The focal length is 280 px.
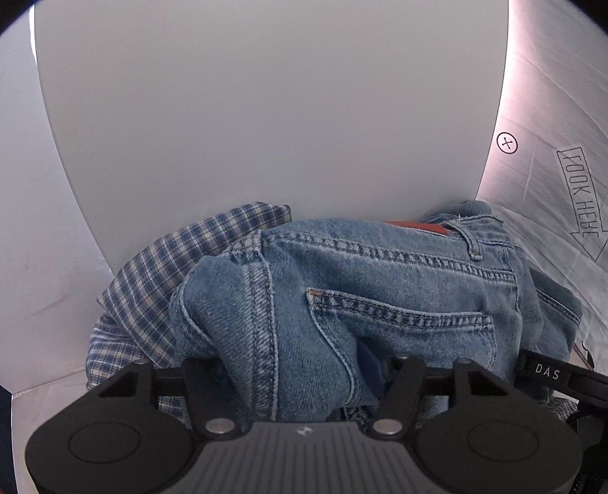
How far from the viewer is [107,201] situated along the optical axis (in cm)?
13.4

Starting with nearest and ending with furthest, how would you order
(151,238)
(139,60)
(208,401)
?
1. (208,401)
2. (139,60)
3. (151,238)

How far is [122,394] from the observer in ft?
0.243

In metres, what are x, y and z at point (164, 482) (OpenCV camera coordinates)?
(-0.026, 0.039, 0.039)

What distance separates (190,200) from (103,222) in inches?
2.27

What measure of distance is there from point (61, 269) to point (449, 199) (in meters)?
0.374

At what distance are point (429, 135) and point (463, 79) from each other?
66 mm

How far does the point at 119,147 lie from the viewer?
0.118 meters

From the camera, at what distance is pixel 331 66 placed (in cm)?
13.6

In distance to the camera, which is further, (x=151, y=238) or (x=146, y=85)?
(x=151, y=238)

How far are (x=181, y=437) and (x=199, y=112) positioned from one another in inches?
5.82

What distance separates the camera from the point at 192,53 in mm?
103

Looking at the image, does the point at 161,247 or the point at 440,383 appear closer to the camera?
the point at 440,383

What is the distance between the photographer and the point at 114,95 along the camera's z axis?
0.099 m

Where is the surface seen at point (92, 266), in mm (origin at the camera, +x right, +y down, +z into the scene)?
(-164, -9, 177)

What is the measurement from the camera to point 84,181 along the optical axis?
119 mm

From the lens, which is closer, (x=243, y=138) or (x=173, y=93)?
(x=173, y=93)

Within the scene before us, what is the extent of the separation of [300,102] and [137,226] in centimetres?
12.4

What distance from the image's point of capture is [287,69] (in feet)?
0.423

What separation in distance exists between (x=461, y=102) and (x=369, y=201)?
13.2 cm

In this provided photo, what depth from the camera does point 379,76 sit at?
0.150m

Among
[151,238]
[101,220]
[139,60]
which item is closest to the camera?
[139,60]

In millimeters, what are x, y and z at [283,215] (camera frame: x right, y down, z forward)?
(-12, -41, 184)
